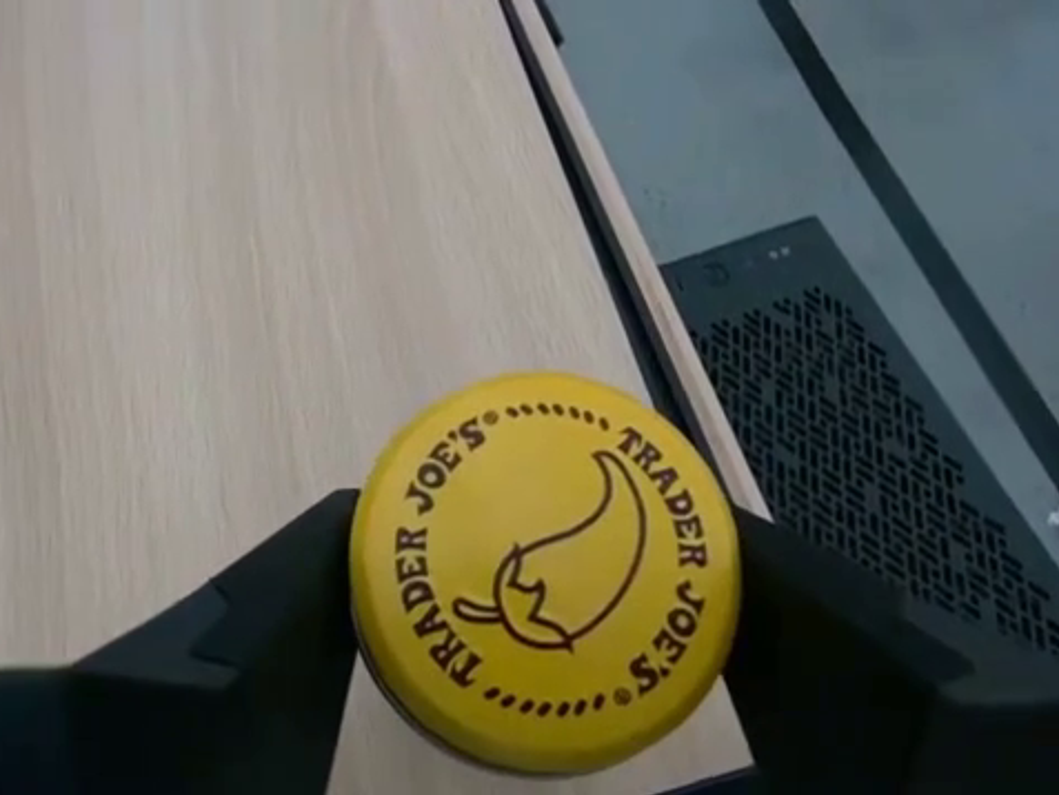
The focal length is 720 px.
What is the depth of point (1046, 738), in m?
0.049
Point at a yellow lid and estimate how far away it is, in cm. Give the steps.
Pixel: (545, 569)
Edge pixels: (351, 572), (738, 572)
Size in the image = 738 - 351 = 387 px
Physical size: about 4.5 cm
Distance from the camera = focal length * physical size / size in the image = 720 * 4.5 / 387 = 8.4 cm
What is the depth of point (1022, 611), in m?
0.518
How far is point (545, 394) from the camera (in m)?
0.092
